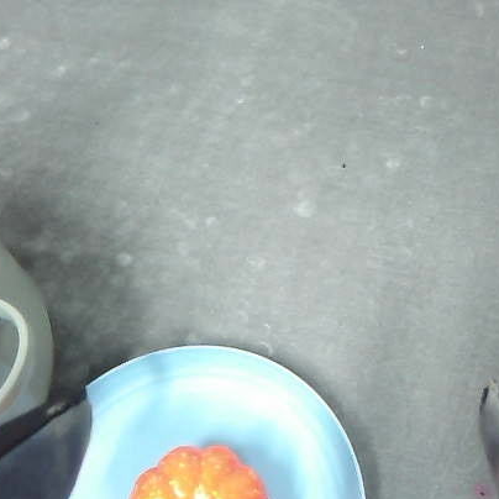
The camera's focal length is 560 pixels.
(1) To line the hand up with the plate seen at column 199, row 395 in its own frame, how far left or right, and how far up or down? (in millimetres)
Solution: Left by 56 millimetres, down by 118 millimetres.
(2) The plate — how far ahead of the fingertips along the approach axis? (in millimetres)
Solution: 196 millimetres.
